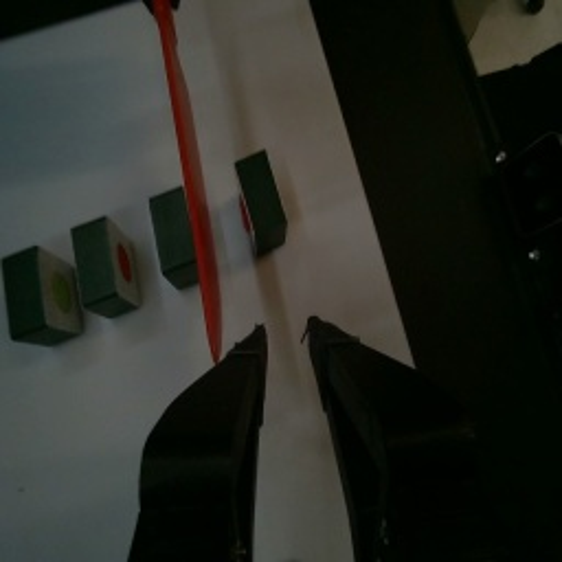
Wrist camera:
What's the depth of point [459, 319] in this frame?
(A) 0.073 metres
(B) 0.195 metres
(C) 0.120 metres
B

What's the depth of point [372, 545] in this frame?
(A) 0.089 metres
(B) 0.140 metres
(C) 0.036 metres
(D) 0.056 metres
A

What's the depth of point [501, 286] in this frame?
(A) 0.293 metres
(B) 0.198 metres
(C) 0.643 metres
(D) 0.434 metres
B

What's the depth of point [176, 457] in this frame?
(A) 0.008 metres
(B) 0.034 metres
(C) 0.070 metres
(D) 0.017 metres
C

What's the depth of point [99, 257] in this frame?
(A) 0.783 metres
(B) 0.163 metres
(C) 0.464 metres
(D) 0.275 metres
B

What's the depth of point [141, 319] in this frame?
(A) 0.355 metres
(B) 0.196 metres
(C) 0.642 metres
B

